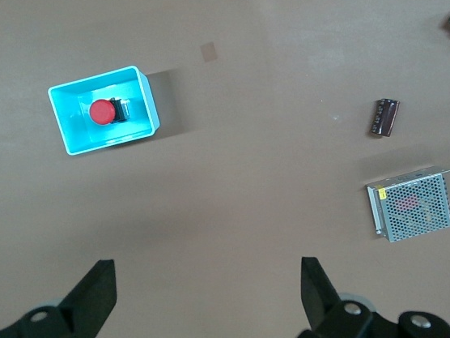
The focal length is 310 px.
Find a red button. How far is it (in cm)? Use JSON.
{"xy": [102, 111], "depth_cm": 47.1}
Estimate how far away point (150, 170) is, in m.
0.564
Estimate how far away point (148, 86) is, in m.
0.530
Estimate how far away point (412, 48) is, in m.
0.528
